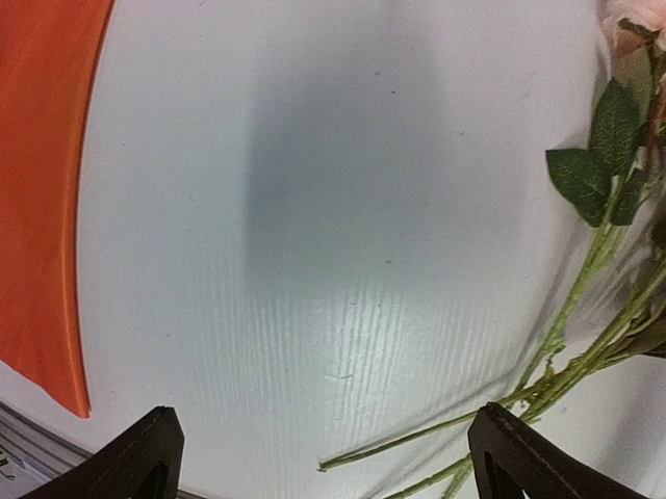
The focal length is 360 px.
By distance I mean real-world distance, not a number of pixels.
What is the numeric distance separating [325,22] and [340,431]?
246mm

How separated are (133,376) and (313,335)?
0.480 ft

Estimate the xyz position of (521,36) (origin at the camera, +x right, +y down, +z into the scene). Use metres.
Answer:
(0.110, -0.120, 0.156)

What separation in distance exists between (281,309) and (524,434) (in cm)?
15.1

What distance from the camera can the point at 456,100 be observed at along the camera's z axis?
0.554 ft

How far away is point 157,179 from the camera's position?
0.201 m

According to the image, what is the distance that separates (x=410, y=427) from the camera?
20.3 cm

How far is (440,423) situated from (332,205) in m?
0.149

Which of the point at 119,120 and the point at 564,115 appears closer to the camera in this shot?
the point at 564,115

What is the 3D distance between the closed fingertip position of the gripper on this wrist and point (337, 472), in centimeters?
16.1

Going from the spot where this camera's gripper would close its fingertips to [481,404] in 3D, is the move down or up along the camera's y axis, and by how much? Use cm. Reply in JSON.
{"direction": "down", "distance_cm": 4.4}

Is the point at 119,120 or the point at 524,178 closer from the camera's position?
the point at 524,178

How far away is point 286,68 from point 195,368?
19.4 centimetres

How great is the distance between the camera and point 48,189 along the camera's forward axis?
215mm

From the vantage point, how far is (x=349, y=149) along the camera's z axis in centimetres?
18.2

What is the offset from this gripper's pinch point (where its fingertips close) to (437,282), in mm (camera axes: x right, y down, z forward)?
(58, -34, 92)

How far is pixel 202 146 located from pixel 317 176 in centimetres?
7.1

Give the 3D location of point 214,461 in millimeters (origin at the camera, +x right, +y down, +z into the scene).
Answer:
(-84, 161, 232)

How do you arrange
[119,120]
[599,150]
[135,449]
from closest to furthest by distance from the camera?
[135,449], [599,150], [119,120]

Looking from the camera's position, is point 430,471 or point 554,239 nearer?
point 554,239

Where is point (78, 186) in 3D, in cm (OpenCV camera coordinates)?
(-17.6, -4.5, 21.1)

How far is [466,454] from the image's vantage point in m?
0.201

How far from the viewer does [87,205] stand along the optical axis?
0.695 feet

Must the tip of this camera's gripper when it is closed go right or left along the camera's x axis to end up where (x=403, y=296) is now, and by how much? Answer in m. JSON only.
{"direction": "right", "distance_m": 0.040}

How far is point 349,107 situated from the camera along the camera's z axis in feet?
0.584

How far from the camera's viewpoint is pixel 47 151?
0.689ft

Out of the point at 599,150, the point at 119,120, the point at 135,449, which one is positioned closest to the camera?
the point at 135,449
